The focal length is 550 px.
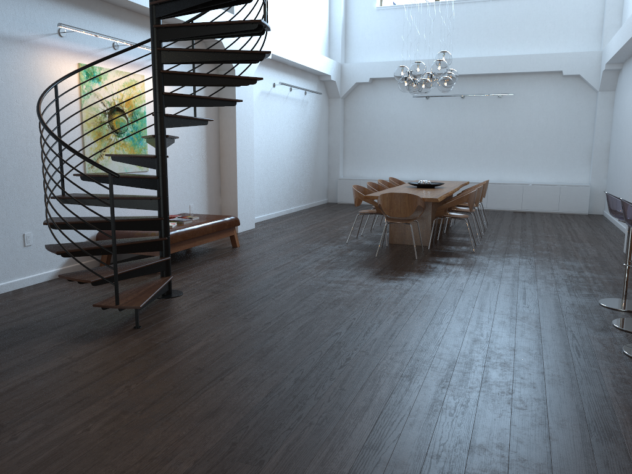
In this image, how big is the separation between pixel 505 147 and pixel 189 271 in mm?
8794

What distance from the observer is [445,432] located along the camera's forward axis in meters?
2.71

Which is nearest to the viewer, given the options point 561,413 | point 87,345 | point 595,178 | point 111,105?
point 561,413

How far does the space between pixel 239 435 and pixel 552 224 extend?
8881 mm

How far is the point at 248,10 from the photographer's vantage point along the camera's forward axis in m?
8.70

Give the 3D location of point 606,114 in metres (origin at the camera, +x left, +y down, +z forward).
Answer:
(-5.99, -2.53, 11.30)

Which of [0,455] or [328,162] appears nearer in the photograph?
[0,455]

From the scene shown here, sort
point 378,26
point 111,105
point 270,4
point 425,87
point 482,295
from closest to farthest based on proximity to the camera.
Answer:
1. point 482,295
2. point 111,105
3. point 425,87
4. point 270,4
5. point 378,26

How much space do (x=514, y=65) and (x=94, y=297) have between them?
10143 mm

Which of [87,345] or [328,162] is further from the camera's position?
[328,162]

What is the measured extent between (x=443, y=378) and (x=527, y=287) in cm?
257

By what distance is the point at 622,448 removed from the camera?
8.45 ft

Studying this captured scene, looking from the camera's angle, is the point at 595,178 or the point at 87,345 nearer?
the point at 87,345

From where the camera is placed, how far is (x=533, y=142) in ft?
39.8

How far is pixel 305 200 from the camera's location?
12345 millimetres

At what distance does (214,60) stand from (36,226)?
2493 millimetres

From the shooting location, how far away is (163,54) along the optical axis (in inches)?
189

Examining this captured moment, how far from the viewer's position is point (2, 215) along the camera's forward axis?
5.15m

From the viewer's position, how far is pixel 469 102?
12.5 meters

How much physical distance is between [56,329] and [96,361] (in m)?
0.83

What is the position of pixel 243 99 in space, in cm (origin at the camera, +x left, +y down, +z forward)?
(116, -220, 874)

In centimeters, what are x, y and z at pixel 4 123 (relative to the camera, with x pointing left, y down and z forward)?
(291, -106, 510)

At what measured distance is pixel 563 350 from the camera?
3808mm
